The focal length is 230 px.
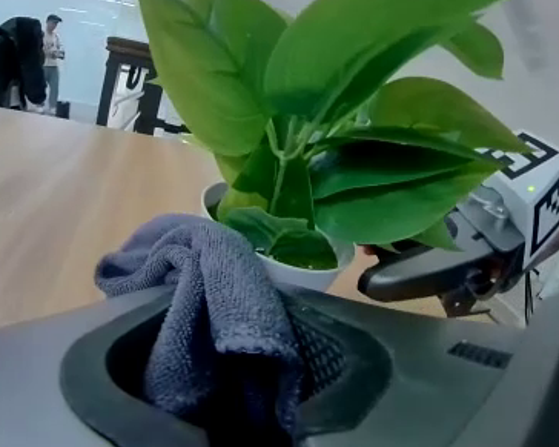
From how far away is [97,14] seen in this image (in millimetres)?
2334

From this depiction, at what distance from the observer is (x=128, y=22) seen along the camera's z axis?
2801mm

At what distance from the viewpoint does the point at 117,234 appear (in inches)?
8.78

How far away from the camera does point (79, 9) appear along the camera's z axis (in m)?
2.06

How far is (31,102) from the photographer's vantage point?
3.266 feet

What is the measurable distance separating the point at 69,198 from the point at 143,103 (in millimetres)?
540

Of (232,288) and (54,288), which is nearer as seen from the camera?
(232,288)

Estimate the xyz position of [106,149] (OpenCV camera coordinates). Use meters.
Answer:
(-0.365, -0.147, 0.387)

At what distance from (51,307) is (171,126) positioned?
709 millimetres

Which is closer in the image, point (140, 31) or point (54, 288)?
point (54, 288)

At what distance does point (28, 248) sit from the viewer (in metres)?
0.14

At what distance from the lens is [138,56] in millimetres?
497

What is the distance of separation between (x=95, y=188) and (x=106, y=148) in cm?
19.5

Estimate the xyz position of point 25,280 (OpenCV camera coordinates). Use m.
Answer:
(-0.201, 0.062, 0.123)

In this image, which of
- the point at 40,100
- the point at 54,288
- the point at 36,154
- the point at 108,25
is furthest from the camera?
the point at 108,25

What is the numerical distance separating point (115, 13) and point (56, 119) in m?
4.92

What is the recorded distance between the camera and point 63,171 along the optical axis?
0.846ft
